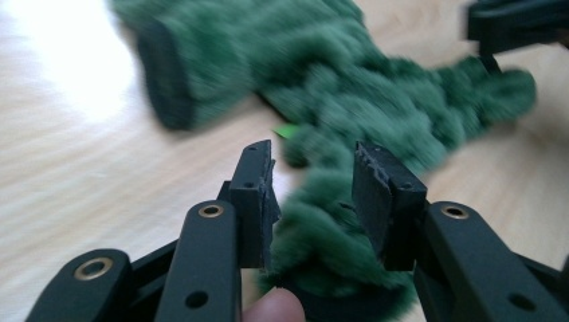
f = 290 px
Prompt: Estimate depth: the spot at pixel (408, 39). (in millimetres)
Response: 274 millimetres.

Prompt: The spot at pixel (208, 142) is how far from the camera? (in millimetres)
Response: 144 millimetres.

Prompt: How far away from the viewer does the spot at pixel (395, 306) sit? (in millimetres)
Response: 101 millimetres.

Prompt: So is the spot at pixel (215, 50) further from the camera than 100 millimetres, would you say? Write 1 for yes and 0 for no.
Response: 1

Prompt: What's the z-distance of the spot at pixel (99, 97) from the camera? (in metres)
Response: 0.144 metres.

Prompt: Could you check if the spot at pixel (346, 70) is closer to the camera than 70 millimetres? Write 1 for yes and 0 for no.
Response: 0

